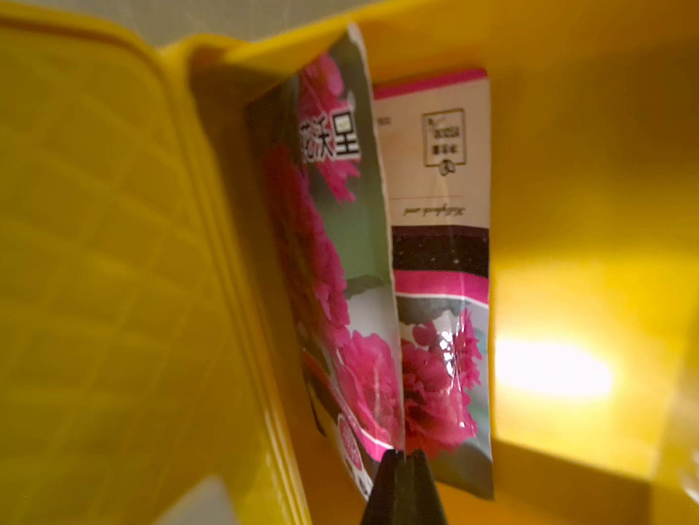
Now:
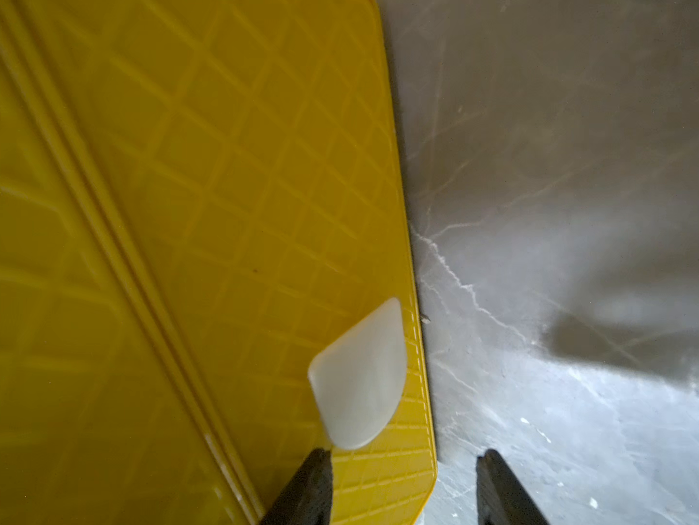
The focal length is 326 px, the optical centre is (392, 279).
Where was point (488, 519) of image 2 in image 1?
on the gripper
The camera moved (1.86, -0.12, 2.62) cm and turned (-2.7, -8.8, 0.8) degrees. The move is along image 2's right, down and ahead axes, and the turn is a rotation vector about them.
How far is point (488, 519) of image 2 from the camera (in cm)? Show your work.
Match in image 1: it moves with the camera, so can't triangulate
Estimated depth ≈ 7.8 cm
